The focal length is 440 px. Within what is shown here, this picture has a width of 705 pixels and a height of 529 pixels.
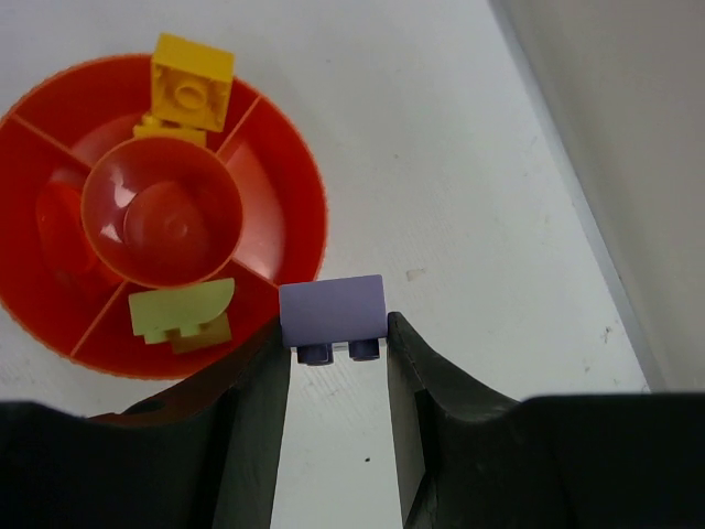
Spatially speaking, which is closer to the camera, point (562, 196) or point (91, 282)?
point (91, 282)

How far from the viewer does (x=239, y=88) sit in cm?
20.5

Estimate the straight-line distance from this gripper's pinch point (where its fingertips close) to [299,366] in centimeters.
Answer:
17.6

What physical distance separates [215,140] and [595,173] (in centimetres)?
35.3

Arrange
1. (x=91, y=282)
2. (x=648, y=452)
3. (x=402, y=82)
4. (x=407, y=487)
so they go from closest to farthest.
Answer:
(x=648, y=452), (x=407, y=487), (x=91, y=282), (x=402, y=82)

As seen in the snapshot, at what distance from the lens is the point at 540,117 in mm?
390

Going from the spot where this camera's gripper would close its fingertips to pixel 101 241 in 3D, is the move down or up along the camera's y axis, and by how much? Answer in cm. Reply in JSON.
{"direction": "up", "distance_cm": 3.0}

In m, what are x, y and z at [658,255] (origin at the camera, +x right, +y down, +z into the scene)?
(0.281, -0.012, 0.398)

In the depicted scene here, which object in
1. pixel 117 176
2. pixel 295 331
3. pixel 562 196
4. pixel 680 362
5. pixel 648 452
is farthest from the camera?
pixel 680 362

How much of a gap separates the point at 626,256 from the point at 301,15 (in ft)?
1.21

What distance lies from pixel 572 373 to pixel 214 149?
1.195 feet

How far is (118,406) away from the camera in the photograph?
10.77 inches

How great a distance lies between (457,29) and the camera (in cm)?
35.9

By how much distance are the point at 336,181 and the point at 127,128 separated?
0.14 m

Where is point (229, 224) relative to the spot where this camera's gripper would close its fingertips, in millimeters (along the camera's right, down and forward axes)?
(-53, -39, 53)

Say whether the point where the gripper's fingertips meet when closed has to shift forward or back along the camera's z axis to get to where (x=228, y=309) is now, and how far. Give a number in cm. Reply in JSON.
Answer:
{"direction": "forward", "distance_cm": 7.2}

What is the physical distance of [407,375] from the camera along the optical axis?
0.09 meters

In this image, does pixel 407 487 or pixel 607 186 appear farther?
pixel 607 186

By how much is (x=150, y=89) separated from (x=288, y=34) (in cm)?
13.5

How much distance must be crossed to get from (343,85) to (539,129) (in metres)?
0.19

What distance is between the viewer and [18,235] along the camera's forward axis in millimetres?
202

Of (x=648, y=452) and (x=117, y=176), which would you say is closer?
(x=648, y=452)

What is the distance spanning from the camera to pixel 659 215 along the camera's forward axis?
377 mm

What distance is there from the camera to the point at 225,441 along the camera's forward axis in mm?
72

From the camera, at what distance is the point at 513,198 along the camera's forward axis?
379mm

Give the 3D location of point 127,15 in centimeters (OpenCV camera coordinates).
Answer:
(-14.5, -16.1, 27.5)

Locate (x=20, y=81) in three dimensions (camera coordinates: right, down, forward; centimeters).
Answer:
(-19.8, -11.1, 25.5)
